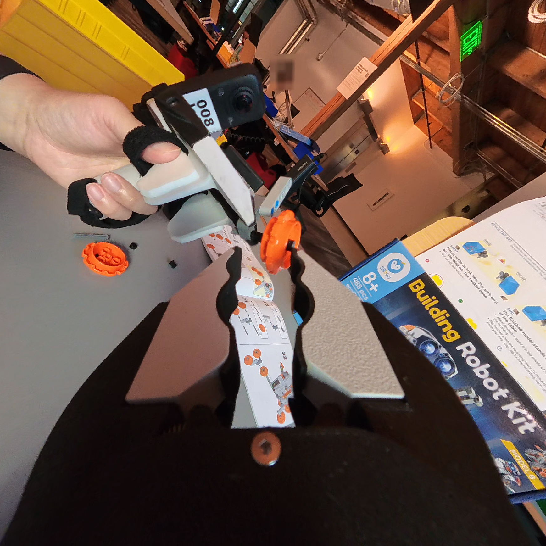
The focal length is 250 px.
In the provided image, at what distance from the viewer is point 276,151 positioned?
7.729ft

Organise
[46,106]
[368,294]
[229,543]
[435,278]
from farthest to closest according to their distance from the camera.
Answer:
1. [435,278]
2. [368,294]
3. [46,106]
4. [229,543]

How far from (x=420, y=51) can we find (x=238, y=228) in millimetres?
6631

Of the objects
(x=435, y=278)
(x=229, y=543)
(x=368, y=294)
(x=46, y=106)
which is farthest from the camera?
(x=435, y=278)

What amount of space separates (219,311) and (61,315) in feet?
0.609

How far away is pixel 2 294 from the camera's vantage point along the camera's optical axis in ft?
0.592

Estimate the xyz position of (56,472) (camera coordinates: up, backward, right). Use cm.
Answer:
(-4.0, -5.0, -4.3)

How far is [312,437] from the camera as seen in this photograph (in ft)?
0.171

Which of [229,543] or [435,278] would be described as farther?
[435,278]

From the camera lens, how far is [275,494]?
0.044 metres

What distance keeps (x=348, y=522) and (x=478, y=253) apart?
1.785 feet

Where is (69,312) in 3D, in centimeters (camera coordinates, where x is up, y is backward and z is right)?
(-3.2, -20.5, -16.7)

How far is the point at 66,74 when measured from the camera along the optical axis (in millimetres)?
320

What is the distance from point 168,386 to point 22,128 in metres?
0.231

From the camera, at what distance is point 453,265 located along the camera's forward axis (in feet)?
1.506

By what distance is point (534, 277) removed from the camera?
418 mm

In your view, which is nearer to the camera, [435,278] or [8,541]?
[8,541]

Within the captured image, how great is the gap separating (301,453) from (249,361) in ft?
0.933

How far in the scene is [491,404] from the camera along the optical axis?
301 millimetres

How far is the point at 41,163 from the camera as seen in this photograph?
7.50 inches

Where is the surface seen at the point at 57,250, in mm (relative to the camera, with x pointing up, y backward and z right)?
(20, -228, -195)

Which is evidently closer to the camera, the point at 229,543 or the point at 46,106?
the point at 229,543

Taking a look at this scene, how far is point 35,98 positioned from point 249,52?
3.630 m
